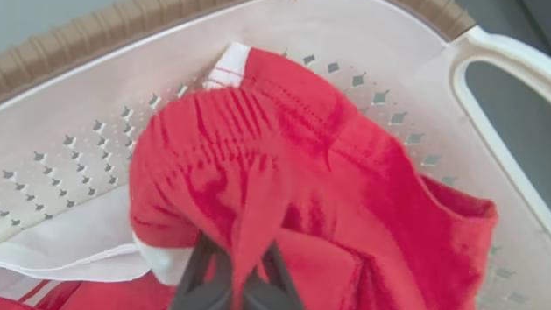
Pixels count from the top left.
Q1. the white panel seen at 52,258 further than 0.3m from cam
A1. no

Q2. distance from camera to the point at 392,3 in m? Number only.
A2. 0.154

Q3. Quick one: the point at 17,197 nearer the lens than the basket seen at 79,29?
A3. no

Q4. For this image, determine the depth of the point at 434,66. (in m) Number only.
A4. 0.162

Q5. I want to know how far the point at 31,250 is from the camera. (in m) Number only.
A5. 0.181

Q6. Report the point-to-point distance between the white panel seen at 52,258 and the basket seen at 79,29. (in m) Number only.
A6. 0.113

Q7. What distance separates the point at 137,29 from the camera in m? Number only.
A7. 0.134

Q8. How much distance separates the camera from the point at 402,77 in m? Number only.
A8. 0.171

